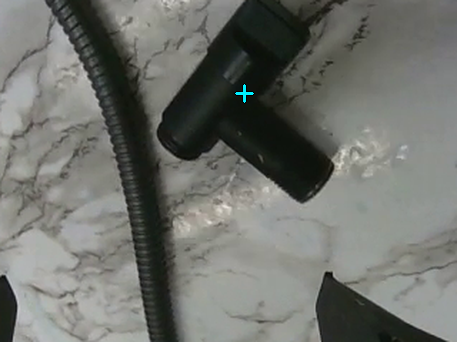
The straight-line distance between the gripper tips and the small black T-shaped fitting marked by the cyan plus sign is 83 mm.
